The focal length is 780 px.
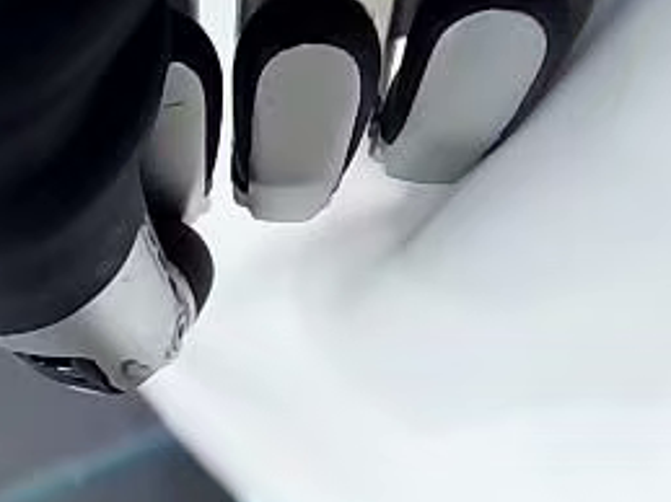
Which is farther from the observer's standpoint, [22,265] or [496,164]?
[496,164]

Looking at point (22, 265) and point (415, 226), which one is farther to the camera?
point (415, 226)

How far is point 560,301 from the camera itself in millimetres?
129

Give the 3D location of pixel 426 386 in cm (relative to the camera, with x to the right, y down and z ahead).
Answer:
(1.8, 2.8, 16.3)

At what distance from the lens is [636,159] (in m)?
0.108

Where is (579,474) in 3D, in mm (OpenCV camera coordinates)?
(42, 40, 147)

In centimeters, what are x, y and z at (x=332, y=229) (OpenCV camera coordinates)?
(-0.1, -0.4, 16.0)

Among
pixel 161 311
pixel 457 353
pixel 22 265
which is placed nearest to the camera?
pixel 22 265

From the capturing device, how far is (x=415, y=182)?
0.450 ft

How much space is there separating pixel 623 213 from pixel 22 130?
0.270 ft

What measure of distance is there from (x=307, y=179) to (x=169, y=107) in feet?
0.104

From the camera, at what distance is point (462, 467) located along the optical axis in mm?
170

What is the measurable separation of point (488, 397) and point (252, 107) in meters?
0.075

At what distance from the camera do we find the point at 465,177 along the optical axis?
0.131 m

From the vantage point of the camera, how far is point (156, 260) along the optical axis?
10.7cm

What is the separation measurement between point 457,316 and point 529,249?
24 mm

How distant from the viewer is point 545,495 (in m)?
0.155

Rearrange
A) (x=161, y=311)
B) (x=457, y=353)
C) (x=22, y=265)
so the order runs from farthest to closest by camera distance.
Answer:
(x=457, y=353) → (x=161, y=311) → (x=22, y=265)

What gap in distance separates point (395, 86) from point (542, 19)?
2.5cm

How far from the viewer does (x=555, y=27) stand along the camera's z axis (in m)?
0.103

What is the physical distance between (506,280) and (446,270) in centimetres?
1.1

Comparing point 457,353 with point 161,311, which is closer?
point 161,311

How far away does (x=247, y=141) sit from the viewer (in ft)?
0.381
